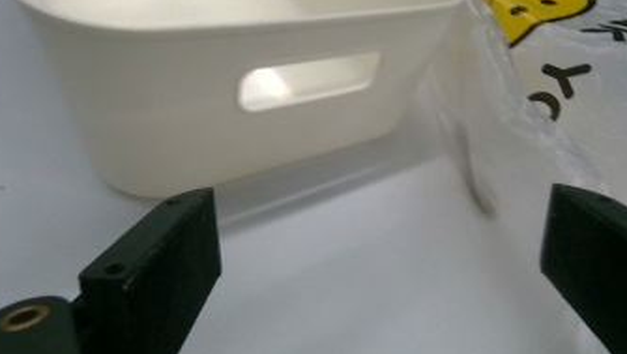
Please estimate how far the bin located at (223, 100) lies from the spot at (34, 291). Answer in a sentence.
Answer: Going straight from the bin located at (223, 100) to the spot at (34, 291) covers 10.5 cm.
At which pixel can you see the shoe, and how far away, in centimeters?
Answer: I can't tell, because I don't see any shoe.
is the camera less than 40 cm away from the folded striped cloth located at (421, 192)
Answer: I can't find the folded striped cloth in this picture.
